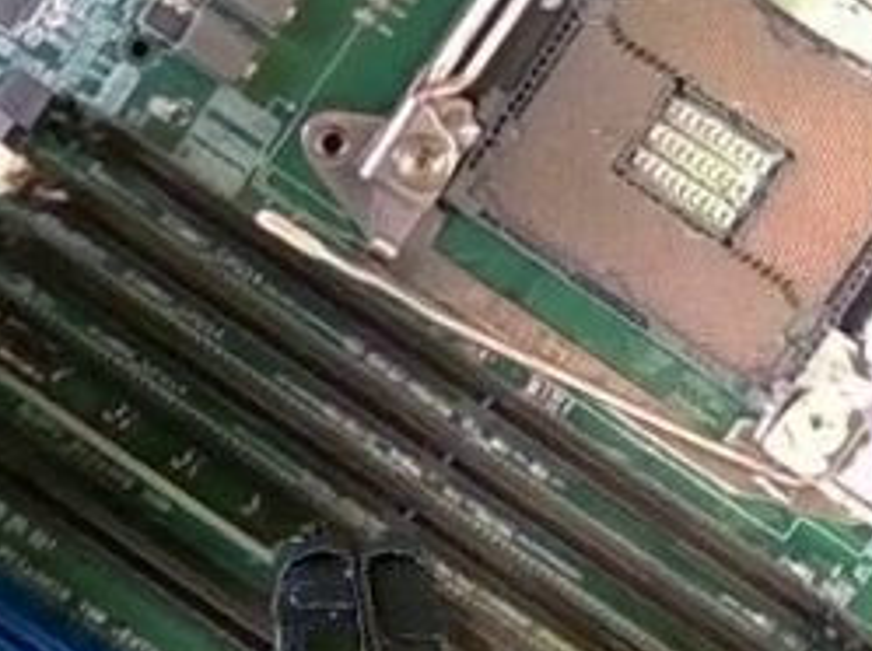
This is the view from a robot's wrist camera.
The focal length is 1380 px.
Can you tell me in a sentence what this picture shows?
It's a close-up of a green computer motherboard with an open processor socket and a row of long dark memory slots.
Any idea how wide the empty processor socket near (691, 148) is in centimetres? Reply in plain English.
Around 5.7 centimeters across.
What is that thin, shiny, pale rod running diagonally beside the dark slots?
It looks like a metal lever for the processor socket's latch.
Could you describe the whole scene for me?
A green circuit board fills the view, tilted at an angle, with an uncovered processor socket at the upper right and metal retention hardware around it. Long dark slots run diagonally across the board from the upper left to the lower right. Two black gripper fingertips poke in at the bottom, and a bit of blue shows in the lower left corner.
